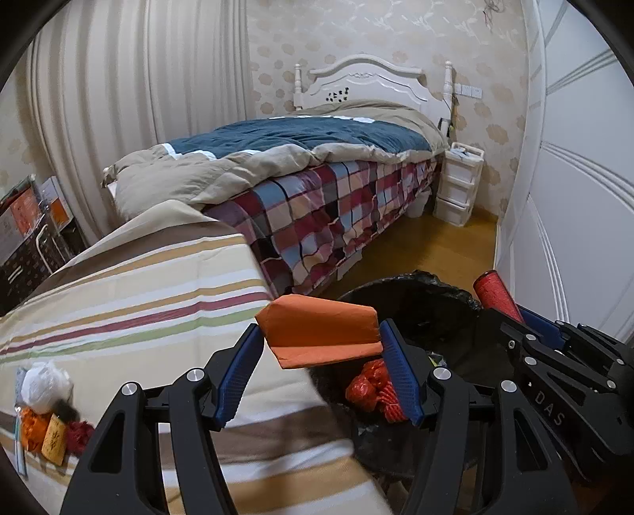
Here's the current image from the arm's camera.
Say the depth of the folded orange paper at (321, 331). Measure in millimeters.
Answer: Approx. 111 millimeters.
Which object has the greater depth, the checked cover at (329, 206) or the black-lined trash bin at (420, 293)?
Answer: The checked cover.
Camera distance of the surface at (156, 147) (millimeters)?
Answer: Approx. 863 millimeters.
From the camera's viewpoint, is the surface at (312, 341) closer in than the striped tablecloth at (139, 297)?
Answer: Yep.
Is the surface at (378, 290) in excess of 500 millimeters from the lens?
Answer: Nope.
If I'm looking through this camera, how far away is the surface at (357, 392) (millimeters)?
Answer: Approx. 283 millimeters.
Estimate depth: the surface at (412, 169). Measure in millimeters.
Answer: Approx. 1146 millimeters.
